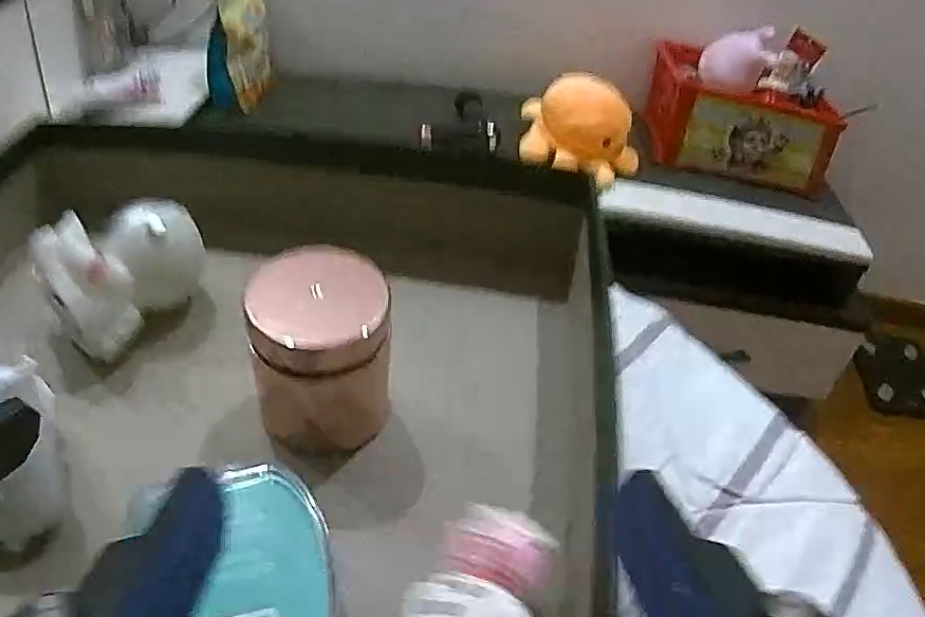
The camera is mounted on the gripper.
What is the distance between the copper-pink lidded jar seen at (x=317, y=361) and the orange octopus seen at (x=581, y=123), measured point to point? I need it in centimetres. That's roughly 82.9cm.
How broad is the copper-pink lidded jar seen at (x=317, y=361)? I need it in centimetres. Around 4.1cm across.
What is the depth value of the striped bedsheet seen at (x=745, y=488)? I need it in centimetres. I'd estimate 20.7cm.
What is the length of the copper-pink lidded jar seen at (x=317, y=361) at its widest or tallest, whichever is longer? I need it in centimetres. Probably 6.8cm.
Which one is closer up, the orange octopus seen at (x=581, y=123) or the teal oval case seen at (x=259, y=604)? The teal oval case is nearer the lens.
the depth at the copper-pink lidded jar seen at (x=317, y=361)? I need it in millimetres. Its depth is about 184mm.
